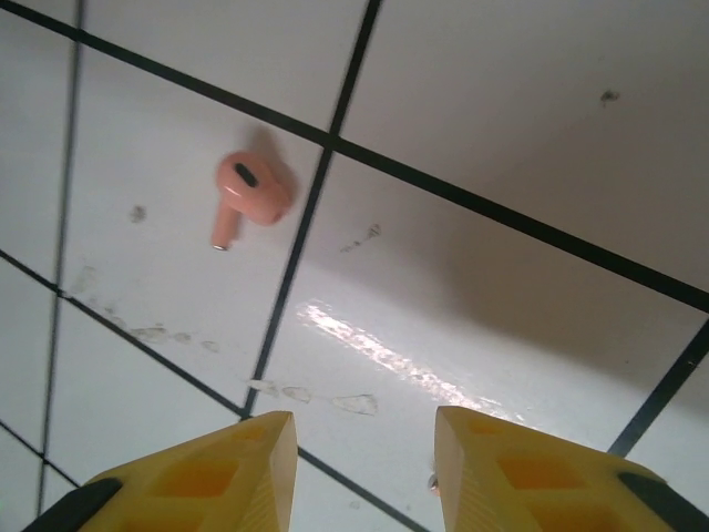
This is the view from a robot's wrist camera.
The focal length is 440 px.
From this vantage point, how far off is the tiled table @ (532, 133)? Roughly is fine.
99 millimetres

Camera-to-point (685, 325) range? Roughly is fine.
96 millimetres

Which is the more faraway one, point (475, 377) or point (523, 65)?
point (475, 377)

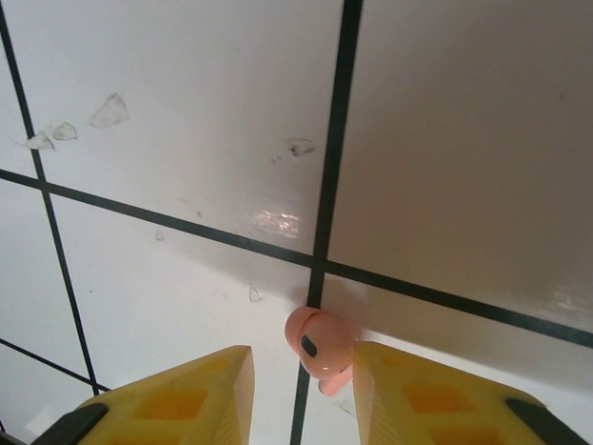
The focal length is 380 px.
From this vantage point, how far off is the earbud @ (320, 343)? Roughly is fine.
97 millimetres

Camera-to-point (528, 105) range? Roughly is fine.
68 millimetres

Which is the more faraway one, point (84, 70) or point (62, 254)?
point (62, 254)

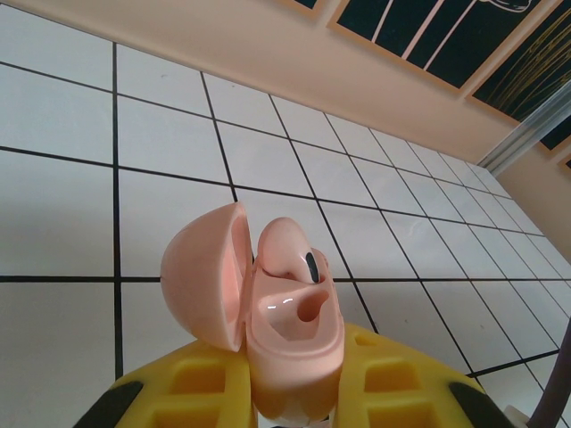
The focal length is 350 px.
From this vantage point, how far off is point (277, 113)? Roughly is fine.
468 millimetres

Camera-to-charging case @ (290, 330) range? Roughly is fine.
79 millimetres

Which is the more faraway one, point (141, 351) or point (440, 219)?
point (440, 219)

